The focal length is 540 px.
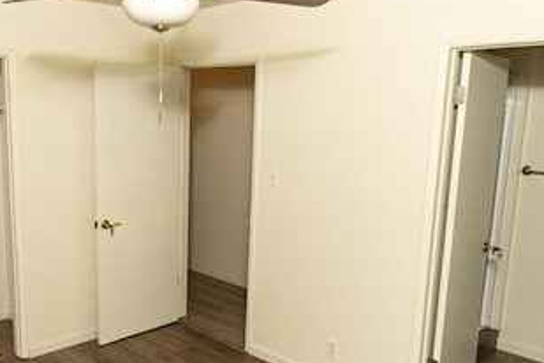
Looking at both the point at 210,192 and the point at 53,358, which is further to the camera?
the point at 210,192

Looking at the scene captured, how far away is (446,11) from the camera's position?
2.79 meters

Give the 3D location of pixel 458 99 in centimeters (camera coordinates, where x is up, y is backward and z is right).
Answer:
(39, -289, 86)

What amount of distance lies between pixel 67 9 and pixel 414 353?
2.87m

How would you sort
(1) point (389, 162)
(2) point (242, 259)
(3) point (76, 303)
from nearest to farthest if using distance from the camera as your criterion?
(1) point (389, 162)
(3) point (76, 303)
(2) point (242, 259)

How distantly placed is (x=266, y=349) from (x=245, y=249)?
1640 millimetres

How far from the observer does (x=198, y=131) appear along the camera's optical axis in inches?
218

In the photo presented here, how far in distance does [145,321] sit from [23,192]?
135 cm

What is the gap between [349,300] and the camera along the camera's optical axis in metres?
3.22

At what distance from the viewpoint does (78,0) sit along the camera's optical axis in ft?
10.9

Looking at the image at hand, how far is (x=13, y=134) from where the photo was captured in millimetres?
3088

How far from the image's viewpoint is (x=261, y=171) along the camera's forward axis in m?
3.52

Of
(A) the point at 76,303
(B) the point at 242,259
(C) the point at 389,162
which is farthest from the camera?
(B) the point at 242,259

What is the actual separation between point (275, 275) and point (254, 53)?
1411 millimetres

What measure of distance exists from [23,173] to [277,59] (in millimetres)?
1729

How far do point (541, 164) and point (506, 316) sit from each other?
3.55 ft

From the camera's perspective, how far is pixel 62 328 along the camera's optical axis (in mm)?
3519

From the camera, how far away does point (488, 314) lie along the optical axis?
4.36 meters

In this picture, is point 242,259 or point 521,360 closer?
point 521,360

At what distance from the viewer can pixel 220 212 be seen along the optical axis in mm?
5389

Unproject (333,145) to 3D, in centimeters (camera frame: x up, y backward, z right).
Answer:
(20, -320, 32)

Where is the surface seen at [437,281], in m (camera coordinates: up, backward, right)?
(-0.52, -3.02, 0.82)
